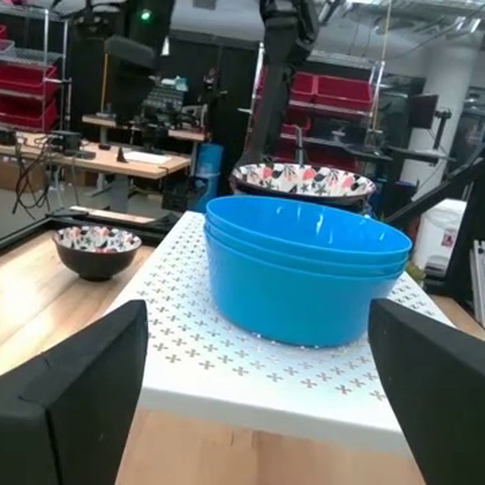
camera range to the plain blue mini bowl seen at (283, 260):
21.0 cm
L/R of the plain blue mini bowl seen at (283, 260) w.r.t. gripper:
right
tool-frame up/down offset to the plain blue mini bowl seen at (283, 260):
down 2.3 cm
